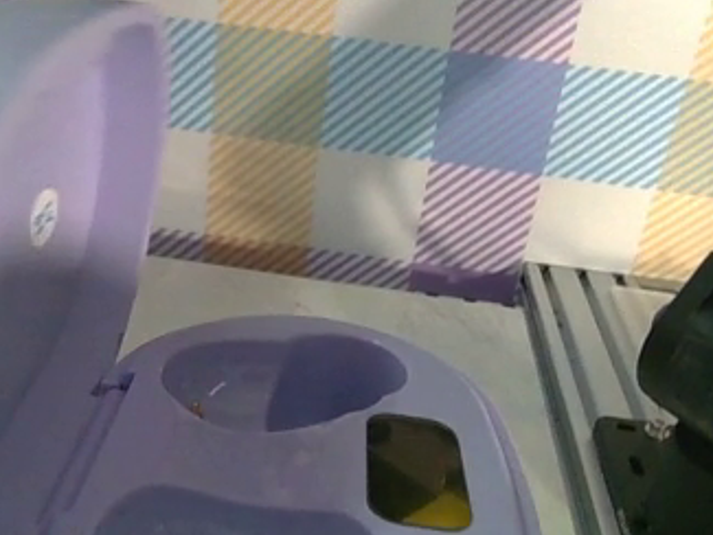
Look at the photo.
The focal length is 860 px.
[request] How far would I have to move to get from point <163, 358> to point <534, 444> in a straight line? Report lengths in cm. Answer in JSON.
[reply] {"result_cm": 44.6}
[request] Tell me if point <141, 476> is farther away than point <545, 220>. Answer in JSON.
[reply] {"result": false}
[request] Which one is more distant from the lens: point <180, 435> or point <575, 73>? Answer in JSON.
[reply] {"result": "point <575, 73>"}
